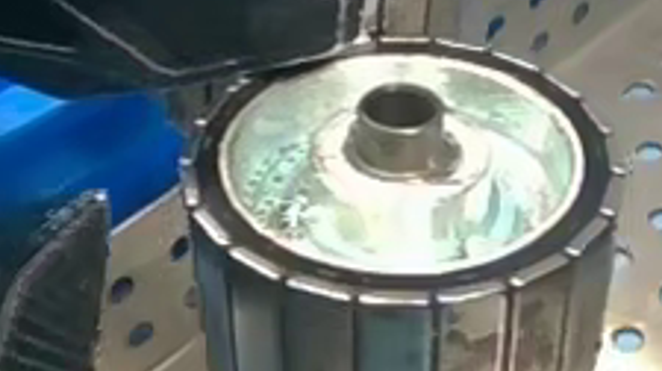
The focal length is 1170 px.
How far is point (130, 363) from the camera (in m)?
0.24
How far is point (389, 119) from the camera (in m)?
0.11
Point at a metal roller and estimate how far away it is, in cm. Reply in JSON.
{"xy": [401, 204], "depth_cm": 10.5}
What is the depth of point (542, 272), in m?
0.10
